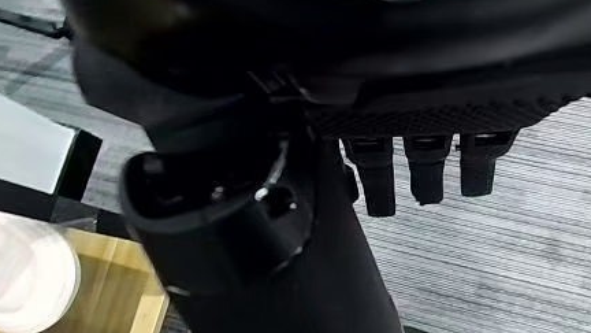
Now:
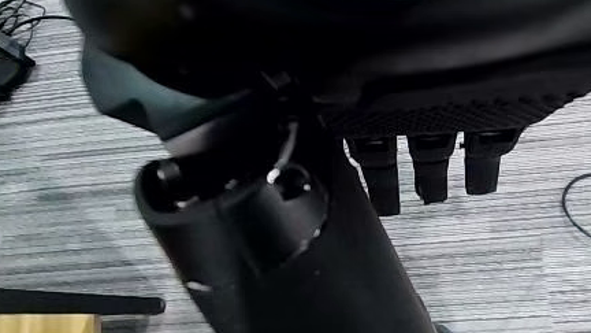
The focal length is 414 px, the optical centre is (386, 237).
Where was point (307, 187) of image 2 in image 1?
on the gripper
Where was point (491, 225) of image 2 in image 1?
[583, 280]
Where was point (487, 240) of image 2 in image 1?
[573, 295]
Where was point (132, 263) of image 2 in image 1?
hidden
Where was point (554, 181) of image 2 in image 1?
out of view
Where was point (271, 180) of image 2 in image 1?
moved
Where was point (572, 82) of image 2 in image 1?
on the gripper
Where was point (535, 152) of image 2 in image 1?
out of view
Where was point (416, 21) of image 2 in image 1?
on the gripper
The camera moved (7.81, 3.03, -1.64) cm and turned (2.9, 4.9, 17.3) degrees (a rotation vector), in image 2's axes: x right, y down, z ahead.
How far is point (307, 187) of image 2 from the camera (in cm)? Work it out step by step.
Same point in image 1: it moves with the camera, so can't triangulate
Depth ≈ 6.2 cm
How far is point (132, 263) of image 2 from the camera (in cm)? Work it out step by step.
Same point in image 1: hidden, so can't triangulate
Depth ≈ 66.4 cm
